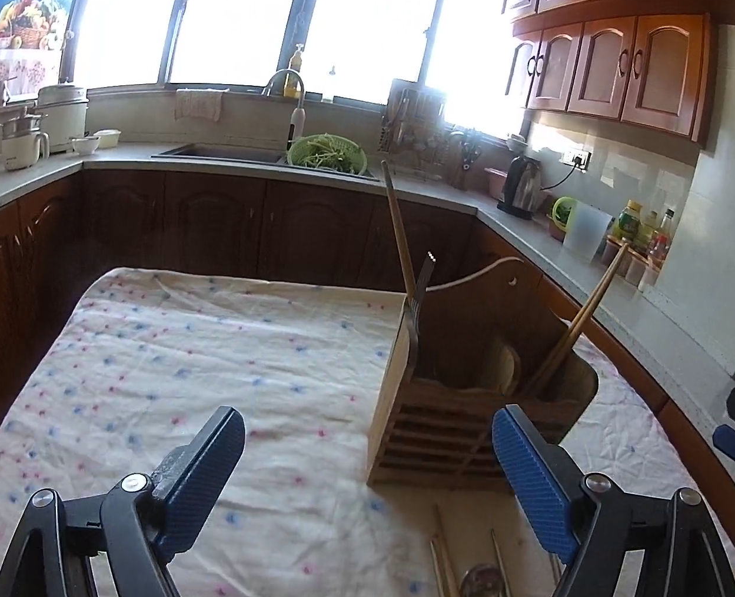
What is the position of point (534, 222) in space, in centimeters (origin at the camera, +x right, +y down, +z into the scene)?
(63.8, -29.7, 127.2)

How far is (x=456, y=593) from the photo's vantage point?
182 millimetres

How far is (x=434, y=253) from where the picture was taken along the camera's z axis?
1.258 m

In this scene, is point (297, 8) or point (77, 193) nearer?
point (77, 193)

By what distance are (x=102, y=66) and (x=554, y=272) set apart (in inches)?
89.75

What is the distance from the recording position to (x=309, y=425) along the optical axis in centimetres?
30.5

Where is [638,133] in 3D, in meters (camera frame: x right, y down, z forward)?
(0.872, -0.543, 0.840)

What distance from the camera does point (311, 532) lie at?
214mm

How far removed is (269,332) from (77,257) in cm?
113.6

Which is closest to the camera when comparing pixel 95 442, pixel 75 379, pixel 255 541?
pixel 255 541

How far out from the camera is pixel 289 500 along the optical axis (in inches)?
9.18

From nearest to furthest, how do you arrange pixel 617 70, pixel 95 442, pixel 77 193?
pixel 95 442 → pixel 617 70 → pixel 77 193

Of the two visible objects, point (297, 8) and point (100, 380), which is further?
point (297, 8)

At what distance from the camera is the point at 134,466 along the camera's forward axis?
216 mm

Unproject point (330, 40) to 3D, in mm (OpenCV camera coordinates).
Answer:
(-178, -1265, 1449)

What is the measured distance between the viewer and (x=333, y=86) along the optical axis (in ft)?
4.911

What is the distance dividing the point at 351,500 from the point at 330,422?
8.4 cm

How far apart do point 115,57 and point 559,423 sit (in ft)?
7.503

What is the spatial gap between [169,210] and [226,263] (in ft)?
0.904

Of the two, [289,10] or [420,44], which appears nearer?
[289,10]

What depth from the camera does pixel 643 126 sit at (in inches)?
29.01

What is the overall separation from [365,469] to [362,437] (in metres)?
0.036

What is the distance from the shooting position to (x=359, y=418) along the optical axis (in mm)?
325
